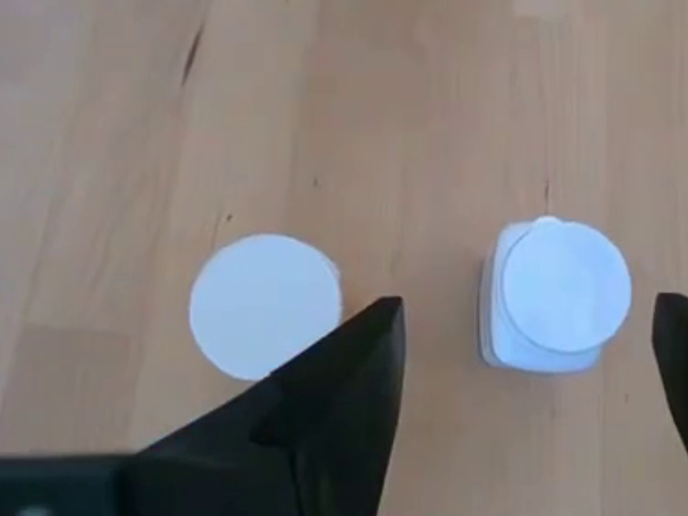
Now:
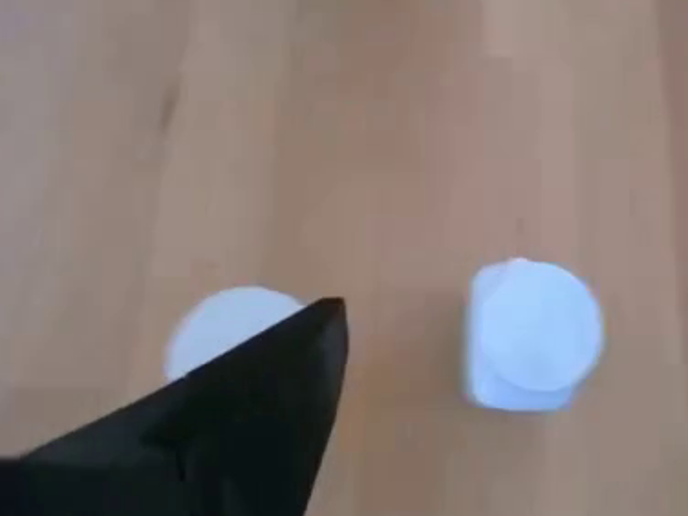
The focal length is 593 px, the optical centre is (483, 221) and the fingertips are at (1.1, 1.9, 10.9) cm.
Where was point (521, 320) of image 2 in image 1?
[549, 279]
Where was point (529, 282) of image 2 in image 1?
[559, 241]
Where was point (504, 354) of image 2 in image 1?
[529, 313]
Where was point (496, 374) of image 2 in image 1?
[519, 334]
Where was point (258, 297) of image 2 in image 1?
[281, 244]
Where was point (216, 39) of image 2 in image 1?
out of view
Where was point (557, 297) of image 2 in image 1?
[586, 256]
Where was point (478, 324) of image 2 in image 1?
[501, 283]
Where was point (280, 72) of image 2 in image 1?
[307, 23]
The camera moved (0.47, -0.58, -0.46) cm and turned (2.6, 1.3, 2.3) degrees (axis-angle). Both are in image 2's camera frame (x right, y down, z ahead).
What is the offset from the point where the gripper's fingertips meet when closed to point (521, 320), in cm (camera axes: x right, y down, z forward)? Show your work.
Same point in image 1: (549, 279)
Lens distortion: small
Without the rotation = (549, 279) rotated by (-2.6, -1.3, -2.3) degrees = (539, 304)
Disparity in x = 539 - 521 = 18 px
Pixels from centre = 539 - 483 = 56 px
Depth = (focal length * move right - pixels from centre * move ahead) / disparity = (593 * 0.47 - 56 * (-0.46)) / 18 = (278.71 - (-25.76)) / 18 = 304.47 / 18 = 16.9 cm
Right of the camera = (x - centre x) * depth / focal length = (521 - 483) * 16.9 / 593 = 1.1 cm
Down from the camera = (y - centre y) * depth / focal length = (320 - 221) * 16.9 / 593 = 2.8 cm
Offset = (right, down, depth) - fingertips = (1.1, 2.8, 16.9) - (1.1, 1.9, 10.9) = (0.0, 0.9, 6.0) cm
Between the fingers? no
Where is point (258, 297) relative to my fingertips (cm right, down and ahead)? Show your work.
Same point in image 1: (281, 244)
Lens distortion: small
Without the rotation = (281, 244) rotated by (-2.6, -1.3, -2.3) degrees = (267, 280)
Disparity in y = 280 - 297 = -17 px
Pixels from centre = 280 - 221 = 59 px
Depth = (focal length * move down - pixels from centre * move ahead) / disparity = (593 * (-0.58) - 59 * (-0.46)) / (-17) = (-343.94 - (-27.14)) / (-17) = -316.8 / (-17) = 18.6 cm
Right of the camera = (x - centre x) * depth / focal length = (258 - 483) * 18.6 / 593 = -7.1 cm
Down from the camera = (y - centre y) * depth / focal length = (297 - 221) * 18.6 / 593 = 2.4 cm
Offset = (right, down, depth) - fingertips = (-7.1, 2.4, 18.6) - (1.1, 1.9, 10.9) = (-8.2, 0.5, 7.7) cm
Between the fingers? no
